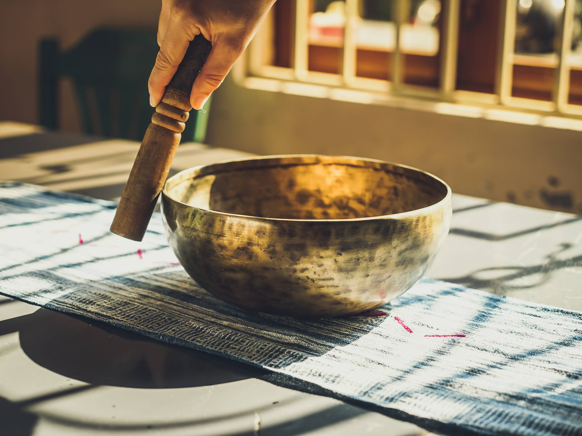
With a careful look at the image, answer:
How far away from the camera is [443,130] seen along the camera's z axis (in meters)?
2.13

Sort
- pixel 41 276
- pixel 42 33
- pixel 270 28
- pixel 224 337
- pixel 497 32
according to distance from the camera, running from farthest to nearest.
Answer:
pixel 42 33 → pixel 270 28 → pixel 497 32 → pixel 41 276 → pixel 224 337

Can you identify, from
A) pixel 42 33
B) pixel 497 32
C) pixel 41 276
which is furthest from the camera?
pixel 42 33

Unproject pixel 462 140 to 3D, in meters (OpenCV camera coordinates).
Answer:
(0.58, -0.26, 2.11)

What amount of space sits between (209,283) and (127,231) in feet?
0.38

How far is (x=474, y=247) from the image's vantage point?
2.65 feet

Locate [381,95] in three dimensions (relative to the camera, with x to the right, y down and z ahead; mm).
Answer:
(345, -465, 2347)

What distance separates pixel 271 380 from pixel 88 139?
1.11m

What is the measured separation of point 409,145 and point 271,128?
616mm

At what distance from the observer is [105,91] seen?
2.64 meters

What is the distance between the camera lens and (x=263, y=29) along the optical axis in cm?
253

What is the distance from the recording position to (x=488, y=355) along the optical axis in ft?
1.70

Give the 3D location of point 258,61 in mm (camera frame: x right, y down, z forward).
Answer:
(-139, -659, 2590)

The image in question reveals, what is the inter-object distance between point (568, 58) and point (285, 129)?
1.07 metres

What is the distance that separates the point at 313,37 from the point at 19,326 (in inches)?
86.8

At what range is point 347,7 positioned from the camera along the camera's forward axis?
233 cm

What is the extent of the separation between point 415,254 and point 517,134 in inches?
63.6

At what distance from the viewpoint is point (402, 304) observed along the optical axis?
619 millimetres

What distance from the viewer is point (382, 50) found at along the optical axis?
242 cm

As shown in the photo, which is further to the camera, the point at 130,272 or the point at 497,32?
the point at 497,32

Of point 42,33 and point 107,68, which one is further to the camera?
point 42,33

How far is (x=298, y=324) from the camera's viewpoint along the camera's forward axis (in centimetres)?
56

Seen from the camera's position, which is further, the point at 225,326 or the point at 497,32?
the point at 497,32
